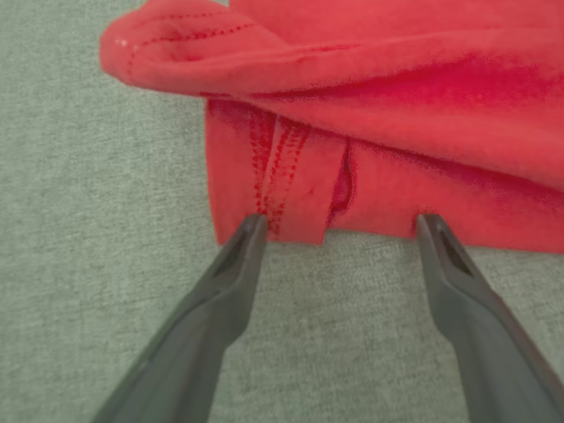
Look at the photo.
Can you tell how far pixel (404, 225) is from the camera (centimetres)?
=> 10 centimetres
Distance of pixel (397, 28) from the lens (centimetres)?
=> 12 centimetres
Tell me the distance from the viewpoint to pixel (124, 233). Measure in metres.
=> 0.12 metres
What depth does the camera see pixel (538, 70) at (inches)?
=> 4 inches
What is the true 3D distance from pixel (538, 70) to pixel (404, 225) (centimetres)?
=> 6 centimetres
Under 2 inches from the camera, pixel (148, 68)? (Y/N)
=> N
